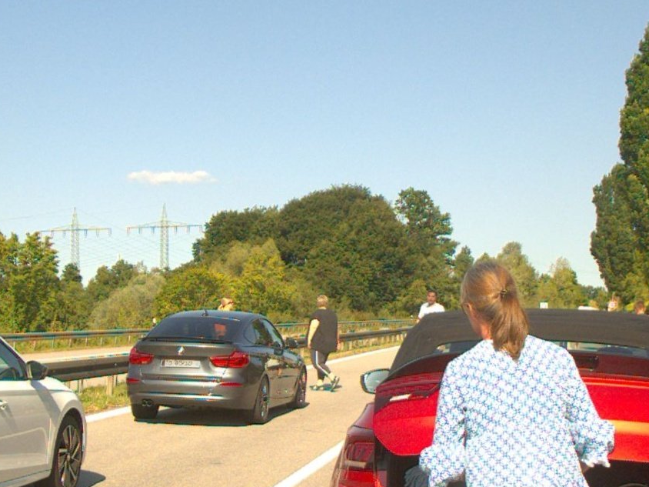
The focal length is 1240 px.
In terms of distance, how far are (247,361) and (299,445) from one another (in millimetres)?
2270

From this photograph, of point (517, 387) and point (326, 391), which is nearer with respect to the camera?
point (517, 387)

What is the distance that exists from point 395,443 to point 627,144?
5856cm

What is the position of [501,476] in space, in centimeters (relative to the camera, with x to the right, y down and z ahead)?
(55, 70, 392)

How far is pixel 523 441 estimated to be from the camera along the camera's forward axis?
394 cm

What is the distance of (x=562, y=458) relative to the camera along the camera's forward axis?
3.92 metres

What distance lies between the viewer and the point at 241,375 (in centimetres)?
1611

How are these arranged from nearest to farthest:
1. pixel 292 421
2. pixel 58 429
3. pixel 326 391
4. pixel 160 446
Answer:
1. pixel 58 429
2. pixel 160 446
3. pixel 292 421
4. pixel 326 391

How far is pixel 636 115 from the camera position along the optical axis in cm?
6096

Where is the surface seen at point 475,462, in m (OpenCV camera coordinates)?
(0.49, 0.67, 4.02)

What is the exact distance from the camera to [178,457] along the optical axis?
1260 centimetres

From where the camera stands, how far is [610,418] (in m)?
4.03

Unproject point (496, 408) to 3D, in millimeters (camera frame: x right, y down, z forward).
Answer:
(548, 503, 4001)

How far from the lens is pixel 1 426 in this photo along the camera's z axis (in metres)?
8.52

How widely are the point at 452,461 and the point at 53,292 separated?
235 feet

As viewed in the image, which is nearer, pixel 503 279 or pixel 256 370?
pixel 503 279

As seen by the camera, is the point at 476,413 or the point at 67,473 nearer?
the point at 476,413

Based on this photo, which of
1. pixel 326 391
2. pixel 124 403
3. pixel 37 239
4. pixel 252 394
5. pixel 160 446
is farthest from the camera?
pixel 37 239

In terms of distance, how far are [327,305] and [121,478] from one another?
13.5 meters

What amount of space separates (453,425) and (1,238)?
71.4 m

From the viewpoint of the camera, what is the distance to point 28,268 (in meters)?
72.7

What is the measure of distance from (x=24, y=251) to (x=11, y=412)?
65.9 metres

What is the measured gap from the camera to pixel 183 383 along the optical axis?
16.0 metres
